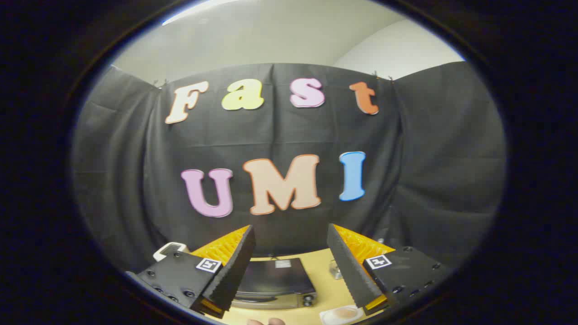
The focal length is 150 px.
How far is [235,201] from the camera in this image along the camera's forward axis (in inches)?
27.02

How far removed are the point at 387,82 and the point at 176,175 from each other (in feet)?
5.517

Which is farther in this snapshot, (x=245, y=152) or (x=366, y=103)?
(x=366, y=103)

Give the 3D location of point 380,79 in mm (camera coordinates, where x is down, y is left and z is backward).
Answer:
(-786, -726, -848)

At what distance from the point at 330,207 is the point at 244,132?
627mm

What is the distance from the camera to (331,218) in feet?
2.406

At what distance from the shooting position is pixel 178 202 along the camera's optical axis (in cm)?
65.8

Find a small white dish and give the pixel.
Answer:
[341,314]

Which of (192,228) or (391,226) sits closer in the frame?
(192,228)

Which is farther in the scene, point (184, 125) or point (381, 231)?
point (381, 231)

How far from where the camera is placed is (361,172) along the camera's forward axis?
2.490 ft

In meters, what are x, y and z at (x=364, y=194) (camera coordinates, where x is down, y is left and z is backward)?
(0.207, -0.436, -0.763)

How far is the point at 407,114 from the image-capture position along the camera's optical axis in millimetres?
742

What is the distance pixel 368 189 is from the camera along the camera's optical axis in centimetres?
76.5

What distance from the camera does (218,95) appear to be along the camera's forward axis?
0.727 meters

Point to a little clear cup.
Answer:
(335,269)

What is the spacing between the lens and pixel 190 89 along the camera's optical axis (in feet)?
2.350

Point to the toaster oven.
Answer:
(275, 282)

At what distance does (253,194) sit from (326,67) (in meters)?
1.032

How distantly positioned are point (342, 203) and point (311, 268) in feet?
1.425
